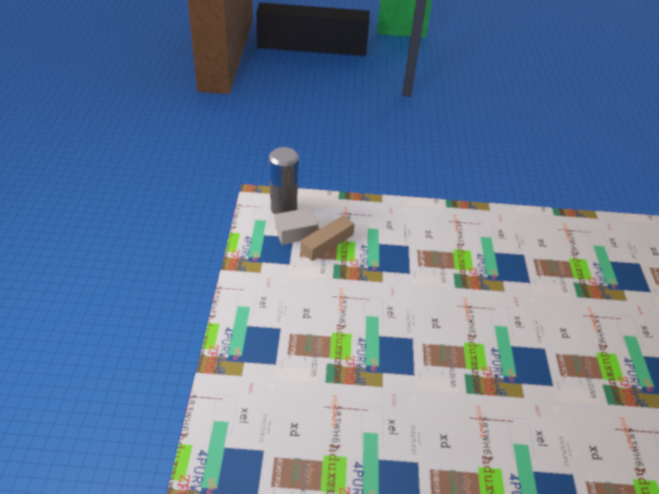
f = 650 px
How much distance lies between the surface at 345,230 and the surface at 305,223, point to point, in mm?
75
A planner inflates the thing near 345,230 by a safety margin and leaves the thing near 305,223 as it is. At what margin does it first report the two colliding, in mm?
7
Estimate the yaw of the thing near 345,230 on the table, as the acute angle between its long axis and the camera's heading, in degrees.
44
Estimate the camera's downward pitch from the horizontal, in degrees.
45
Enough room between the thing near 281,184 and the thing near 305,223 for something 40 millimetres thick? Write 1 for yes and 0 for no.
0
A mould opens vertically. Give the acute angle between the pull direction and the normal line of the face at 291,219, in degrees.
0
